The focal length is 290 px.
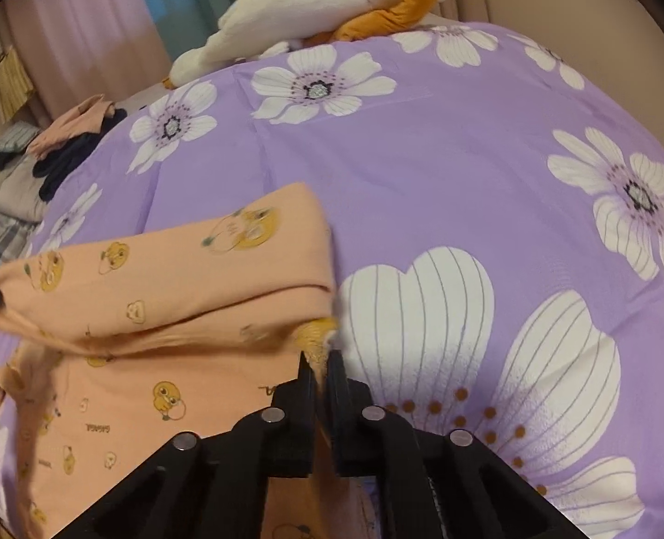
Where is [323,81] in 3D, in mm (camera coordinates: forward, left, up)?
(407, 10, 319)

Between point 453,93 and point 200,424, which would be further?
point 453,93

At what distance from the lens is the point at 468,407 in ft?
0.35

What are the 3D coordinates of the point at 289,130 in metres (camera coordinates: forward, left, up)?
(0.317, 0.050, 0.170)

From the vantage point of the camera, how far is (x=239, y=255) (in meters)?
0.16

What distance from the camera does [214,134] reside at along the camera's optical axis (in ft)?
1.31

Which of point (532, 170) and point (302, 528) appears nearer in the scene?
point (302, 528)

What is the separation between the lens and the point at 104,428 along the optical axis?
116 millimetres

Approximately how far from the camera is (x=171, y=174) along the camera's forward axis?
0.34 m

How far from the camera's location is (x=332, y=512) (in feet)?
0.26

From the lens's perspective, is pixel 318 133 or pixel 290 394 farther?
pixel 318 133

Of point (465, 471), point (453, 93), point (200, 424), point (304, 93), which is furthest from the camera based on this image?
point (304, 93)

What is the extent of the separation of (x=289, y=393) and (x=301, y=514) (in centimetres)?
5.5

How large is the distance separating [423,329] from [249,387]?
0.292 feet

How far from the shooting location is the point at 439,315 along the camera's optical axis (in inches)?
5.43

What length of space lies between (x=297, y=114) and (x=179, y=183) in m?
0.18

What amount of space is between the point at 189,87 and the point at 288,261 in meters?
0.55

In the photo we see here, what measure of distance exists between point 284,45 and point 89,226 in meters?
0.52

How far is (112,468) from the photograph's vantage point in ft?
0.32

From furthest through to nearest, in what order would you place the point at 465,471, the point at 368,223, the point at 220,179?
the point at 220,179, the point at 368,223, the point at 465,471

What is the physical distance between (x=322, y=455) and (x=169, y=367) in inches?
3.96

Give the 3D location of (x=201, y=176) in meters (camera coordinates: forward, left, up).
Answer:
(0.304, 0.155, 0.114)

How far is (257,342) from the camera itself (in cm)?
12.8
